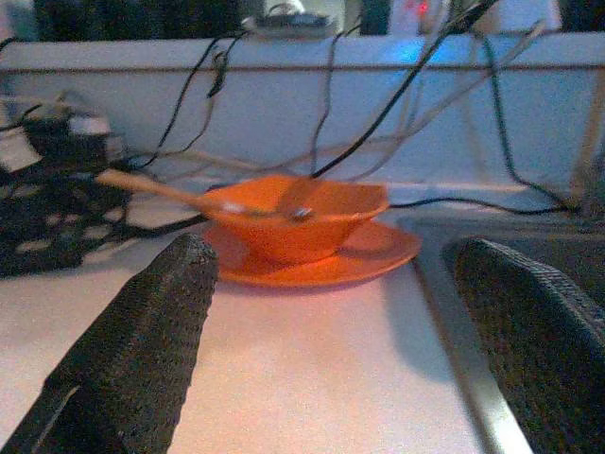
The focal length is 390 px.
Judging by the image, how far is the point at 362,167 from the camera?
0.575m

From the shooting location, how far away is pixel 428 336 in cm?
27.4

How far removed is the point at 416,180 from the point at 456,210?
72mm

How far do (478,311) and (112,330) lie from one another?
77 mm

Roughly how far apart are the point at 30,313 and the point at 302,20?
0.427m

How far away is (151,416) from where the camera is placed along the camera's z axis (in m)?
0.065

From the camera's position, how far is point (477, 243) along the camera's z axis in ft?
0.310

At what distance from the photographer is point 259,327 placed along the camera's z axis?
0.283 meters

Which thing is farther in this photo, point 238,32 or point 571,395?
point 238,32

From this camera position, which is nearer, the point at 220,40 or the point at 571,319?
the point at 571,319

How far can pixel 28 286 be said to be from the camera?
13.71 inches

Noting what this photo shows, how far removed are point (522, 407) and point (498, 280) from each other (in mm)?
25

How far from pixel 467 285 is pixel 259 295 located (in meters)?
0.247

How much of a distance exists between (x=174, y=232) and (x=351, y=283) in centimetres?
23.8

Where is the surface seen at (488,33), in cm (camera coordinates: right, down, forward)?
(22.9, -24.1, 47.7)

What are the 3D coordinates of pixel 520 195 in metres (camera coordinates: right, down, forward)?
(0.309, -0.044, 0.548)

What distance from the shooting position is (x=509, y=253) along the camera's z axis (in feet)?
0.283

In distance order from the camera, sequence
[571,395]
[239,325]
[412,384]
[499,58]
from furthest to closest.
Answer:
[499,58]
[239,325]
[412,384]
[571,395]

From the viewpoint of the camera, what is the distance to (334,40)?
50.8cm

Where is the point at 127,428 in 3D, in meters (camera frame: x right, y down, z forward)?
(-0.028, 0.032, 0.059)

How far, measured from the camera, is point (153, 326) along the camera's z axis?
67mm

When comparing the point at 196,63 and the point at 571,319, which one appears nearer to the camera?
the point at 571,319

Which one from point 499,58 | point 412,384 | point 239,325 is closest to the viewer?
point 412,384
